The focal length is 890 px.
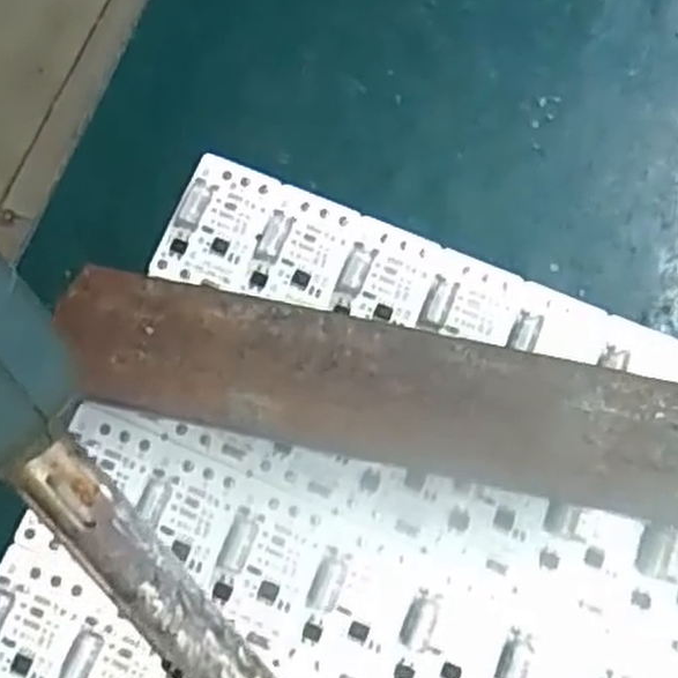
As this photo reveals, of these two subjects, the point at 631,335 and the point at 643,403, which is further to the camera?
the point at 631,335

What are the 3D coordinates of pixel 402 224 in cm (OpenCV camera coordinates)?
(1.9, -3.4, 25.8)

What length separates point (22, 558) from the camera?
24.5 cm

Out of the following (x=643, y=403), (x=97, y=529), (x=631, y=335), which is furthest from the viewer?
(x=631, y=335)

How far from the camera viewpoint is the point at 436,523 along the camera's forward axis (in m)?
0.245

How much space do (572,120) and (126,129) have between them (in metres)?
0.136

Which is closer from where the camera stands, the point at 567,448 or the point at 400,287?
the point at 567,448

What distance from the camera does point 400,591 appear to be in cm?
24.3

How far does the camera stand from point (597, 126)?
265 mm

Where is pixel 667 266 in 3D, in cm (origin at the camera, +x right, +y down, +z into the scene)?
(9.6, -2.2, 25.7)

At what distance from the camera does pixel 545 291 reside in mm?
255

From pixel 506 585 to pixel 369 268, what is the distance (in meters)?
0.092

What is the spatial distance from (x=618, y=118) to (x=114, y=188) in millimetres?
154

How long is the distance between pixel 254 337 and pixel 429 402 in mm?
48

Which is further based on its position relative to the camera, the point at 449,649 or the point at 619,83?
the point at 619,83

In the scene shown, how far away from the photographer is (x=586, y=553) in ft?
0.799

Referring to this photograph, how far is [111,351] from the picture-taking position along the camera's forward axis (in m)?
0.233

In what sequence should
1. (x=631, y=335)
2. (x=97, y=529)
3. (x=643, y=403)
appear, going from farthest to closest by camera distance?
(x=631, y=335)
(x=643, y=403)
(x=97, y=529)

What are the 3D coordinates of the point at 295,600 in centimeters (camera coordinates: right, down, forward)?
(-1.1, 6.7, 24.2)

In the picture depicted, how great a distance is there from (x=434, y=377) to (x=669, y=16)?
144mm

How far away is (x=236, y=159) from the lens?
26.2 centimetres

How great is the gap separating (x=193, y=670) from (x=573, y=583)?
10.9 centimetres

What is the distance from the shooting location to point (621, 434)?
8.97 inches
